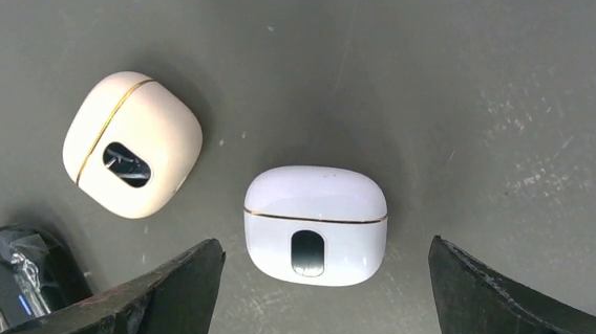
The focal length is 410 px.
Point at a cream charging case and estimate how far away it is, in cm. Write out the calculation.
Location: (133, 140)
Opposite edges: (80, 108), (181, 181)
Apparent span = sqrt((181 - 80)^2 + (181 - 108)^2) = 125 px
Actual span ≈ 4.4 cm
Depth = focal length * actual span / apparent span = 410 * 4.4 / 125 = 14.4 cm
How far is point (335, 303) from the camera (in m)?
0.18
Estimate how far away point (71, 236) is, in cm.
19.1
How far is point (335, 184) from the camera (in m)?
0.14
